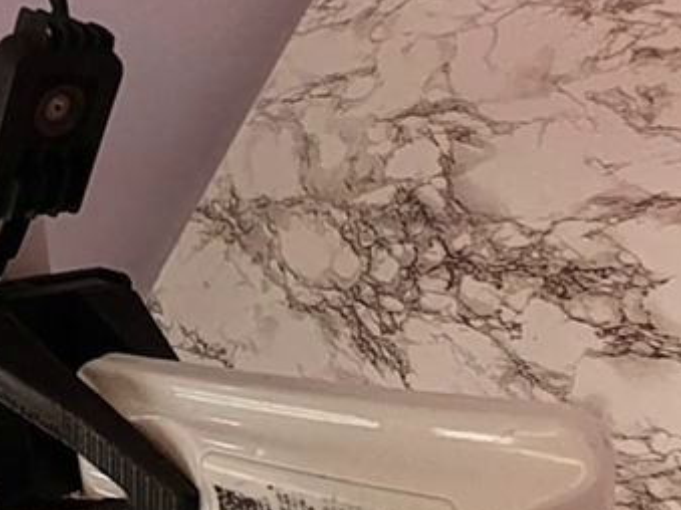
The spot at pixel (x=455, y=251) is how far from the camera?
The spot at pixel (x=455, y=251) appears at a camera distance of 51.6 cm.
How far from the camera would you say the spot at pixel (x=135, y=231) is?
Judging by eye, the spot at pixel (x=135, y=231) is 78.5 cm from the camera.
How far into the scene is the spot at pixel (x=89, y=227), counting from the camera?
The range from the camera to the spot at pixel (x=89, y=227) is 74.8 cm.
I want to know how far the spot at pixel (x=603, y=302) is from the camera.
In this image, the depth of the spot at pixel (x=603, y=302) is roughly 42.4 cm.
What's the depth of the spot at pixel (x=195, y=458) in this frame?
The range from the camera to the spot at pixel (x=195, y=458) is 13.8 cm.
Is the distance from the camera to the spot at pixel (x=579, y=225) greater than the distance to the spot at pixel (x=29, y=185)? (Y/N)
Y
